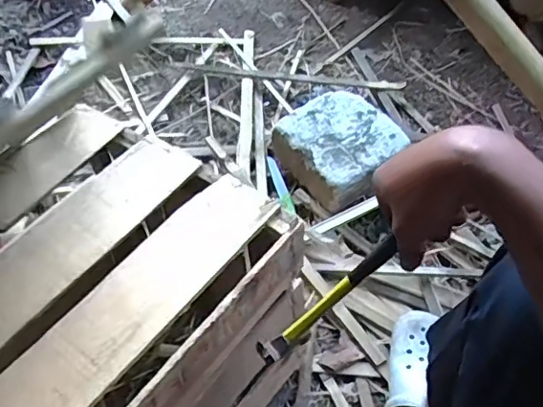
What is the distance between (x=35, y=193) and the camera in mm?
653

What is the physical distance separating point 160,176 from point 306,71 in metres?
0.70

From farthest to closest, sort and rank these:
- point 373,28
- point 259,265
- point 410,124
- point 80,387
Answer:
point 373,28 > point 410,124 > point 259,265 > point 80,387

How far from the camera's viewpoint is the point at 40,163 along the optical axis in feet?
2.20

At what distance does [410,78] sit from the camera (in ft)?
4.21

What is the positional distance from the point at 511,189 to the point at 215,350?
34.6 cm

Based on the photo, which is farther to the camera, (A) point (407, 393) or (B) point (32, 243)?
(A) point (407, 393)

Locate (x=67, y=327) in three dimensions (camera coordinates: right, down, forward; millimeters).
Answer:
(-201, 123, 542)

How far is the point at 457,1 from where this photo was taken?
73.2cm

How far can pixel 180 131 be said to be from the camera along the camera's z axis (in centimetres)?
114.0

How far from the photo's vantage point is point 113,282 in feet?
1.89

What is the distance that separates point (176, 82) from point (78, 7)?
0.37 m

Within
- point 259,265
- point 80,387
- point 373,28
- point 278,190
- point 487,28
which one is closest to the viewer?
point 80,387

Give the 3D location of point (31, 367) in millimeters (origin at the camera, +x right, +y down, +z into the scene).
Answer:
(-227, 154, 518)

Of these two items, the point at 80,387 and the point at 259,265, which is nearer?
the point at 80,387

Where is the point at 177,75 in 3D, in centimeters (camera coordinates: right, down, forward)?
(-21.1, -28.8, 123.1)

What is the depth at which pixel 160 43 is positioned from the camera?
1302mm

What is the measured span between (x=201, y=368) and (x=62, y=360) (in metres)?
0.13

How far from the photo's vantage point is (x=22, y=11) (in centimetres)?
133.5

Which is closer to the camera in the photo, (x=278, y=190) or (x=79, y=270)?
(x=79, y=270)

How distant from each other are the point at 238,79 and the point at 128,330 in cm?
79.5

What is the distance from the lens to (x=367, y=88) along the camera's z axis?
121.1 centimetres

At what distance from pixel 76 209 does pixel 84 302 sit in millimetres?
117
